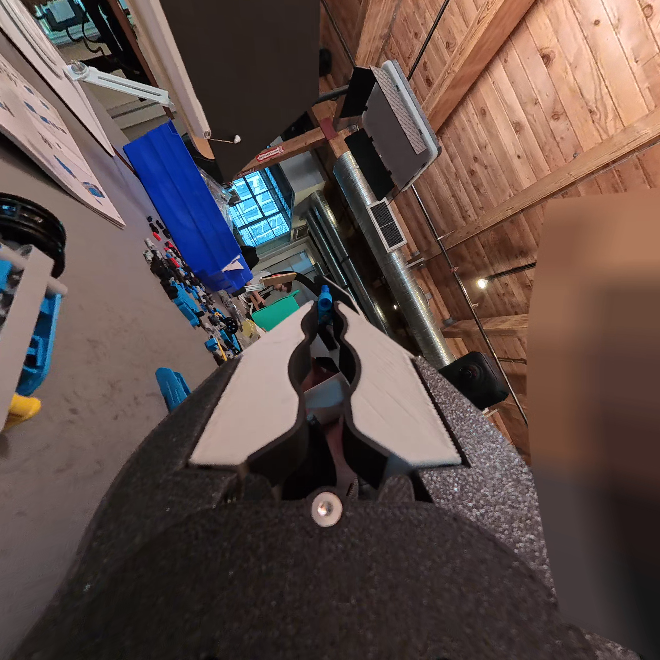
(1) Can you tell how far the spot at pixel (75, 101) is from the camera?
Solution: 35.8cm
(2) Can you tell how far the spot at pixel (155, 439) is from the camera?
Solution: 6.8cm
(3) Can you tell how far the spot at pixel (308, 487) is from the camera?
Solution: 19.4cm
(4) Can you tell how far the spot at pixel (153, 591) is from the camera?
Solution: 4.2cm
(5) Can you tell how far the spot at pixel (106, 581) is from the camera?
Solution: 4.6cm
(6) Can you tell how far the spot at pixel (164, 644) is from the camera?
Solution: 3.8cm
